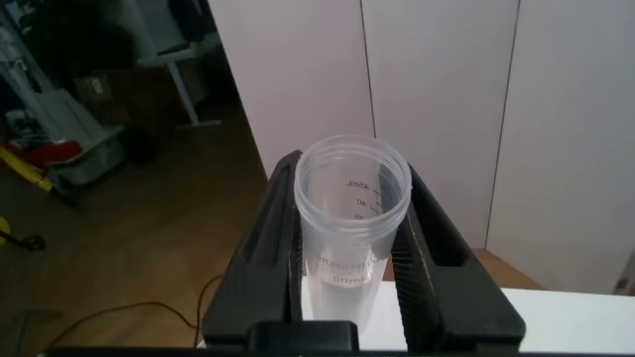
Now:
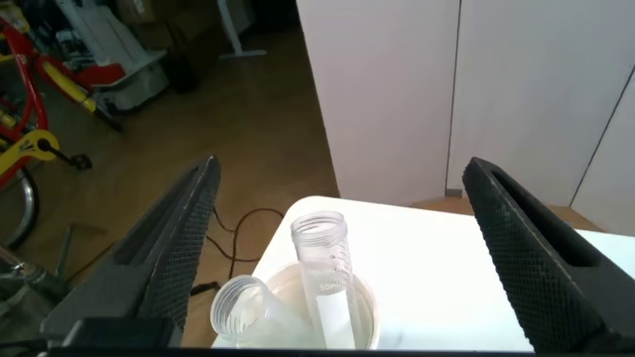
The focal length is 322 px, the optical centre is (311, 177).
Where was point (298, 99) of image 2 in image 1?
[253, 166]
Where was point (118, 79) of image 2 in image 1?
[74, 156]
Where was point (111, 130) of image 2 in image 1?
[66, 206]
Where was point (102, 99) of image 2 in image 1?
[56, 176]
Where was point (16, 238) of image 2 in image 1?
out of view
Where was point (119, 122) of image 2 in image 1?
[75, 198]
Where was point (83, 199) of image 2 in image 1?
[36, 283]
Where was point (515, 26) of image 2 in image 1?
[412, 115]
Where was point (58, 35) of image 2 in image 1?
[8, 114]
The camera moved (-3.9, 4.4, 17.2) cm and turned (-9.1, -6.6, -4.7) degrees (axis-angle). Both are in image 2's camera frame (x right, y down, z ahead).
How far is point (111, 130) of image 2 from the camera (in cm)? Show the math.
In image 1: (66, 206)
Lens distortion: small
Corrected for the turn = (66, 206) rotated by (9.1, 6.6, 4.7) degrees = (120, 137)
Disparity in x = 120 - 111 = 9 px, too small to triangulate
Estimated depth ≈ 253.3 cm
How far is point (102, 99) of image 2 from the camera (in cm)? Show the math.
In image 1: (56, 176)
Lens distortion: small
Corrected for the turn = (56, 176) rotated by (9.1, 6.6, 4.7) degrees = (111, 108)
Disparity in x = 111 - 102 = 9 px, too small to triangulate
Estimated depth ≈ 279.5 cm
